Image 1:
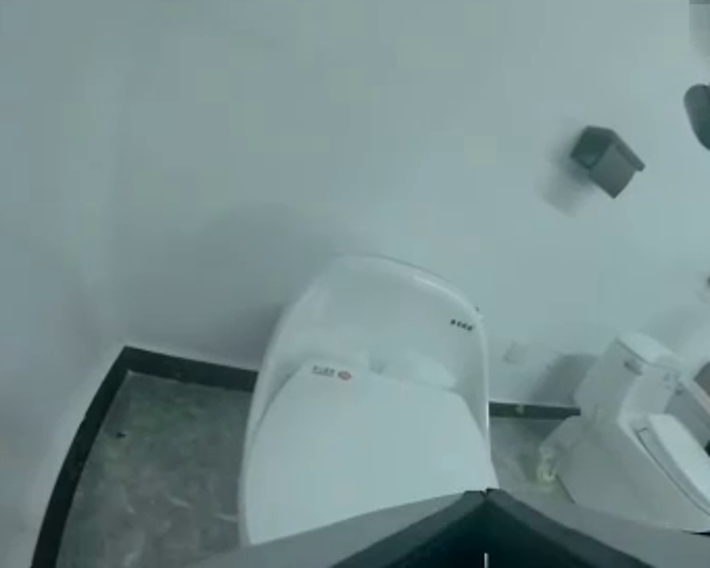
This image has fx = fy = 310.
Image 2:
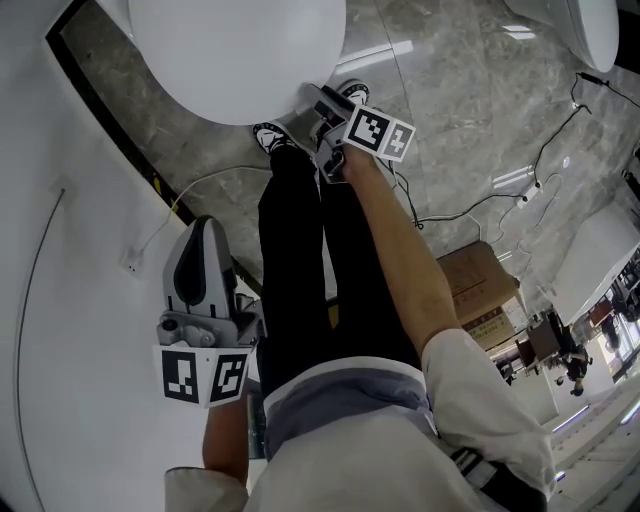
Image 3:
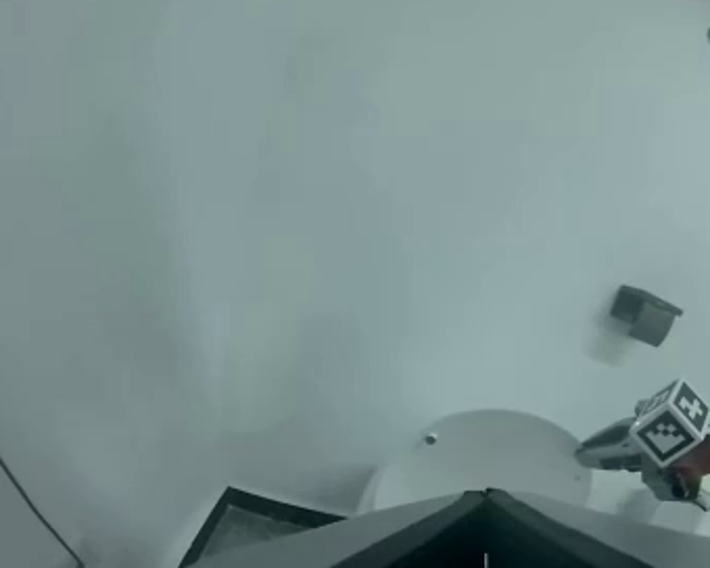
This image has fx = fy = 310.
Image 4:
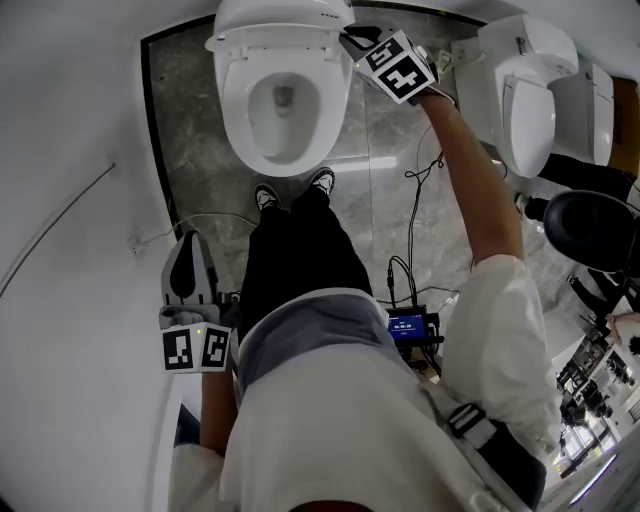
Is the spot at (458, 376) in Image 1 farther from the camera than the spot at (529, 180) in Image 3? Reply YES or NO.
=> NO.
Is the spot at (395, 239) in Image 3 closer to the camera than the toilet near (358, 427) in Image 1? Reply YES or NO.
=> NO.
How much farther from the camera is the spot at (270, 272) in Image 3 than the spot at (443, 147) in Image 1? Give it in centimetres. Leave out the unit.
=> 13.9
